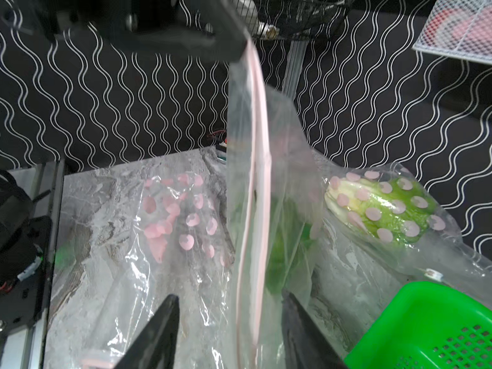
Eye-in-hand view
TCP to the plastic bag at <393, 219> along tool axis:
25.9 centimeters
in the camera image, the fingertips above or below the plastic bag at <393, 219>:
Below
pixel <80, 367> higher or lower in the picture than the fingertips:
Lower
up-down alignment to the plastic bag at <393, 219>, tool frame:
13.4 centimeters down
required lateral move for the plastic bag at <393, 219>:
Right
